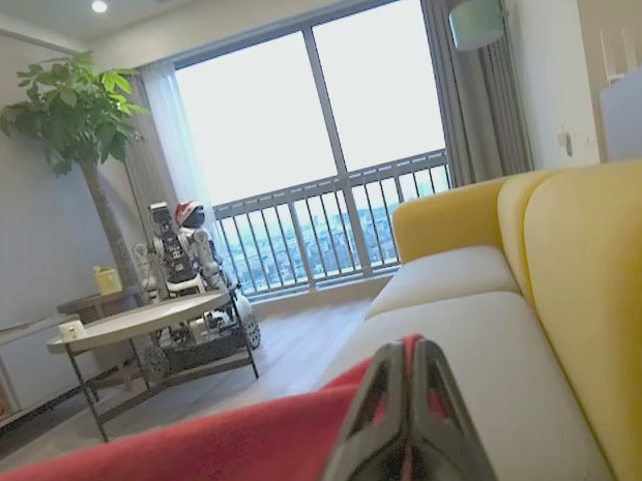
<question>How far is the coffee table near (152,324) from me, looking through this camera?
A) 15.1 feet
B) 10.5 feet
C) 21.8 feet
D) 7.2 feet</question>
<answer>D</answer>
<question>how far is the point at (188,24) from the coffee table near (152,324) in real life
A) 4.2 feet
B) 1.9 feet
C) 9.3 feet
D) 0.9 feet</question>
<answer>C</answer>
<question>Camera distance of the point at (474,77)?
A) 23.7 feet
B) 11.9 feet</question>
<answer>B</answer>
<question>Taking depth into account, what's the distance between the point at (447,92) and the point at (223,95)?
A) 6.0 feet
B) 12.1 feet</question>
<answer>A</answer>
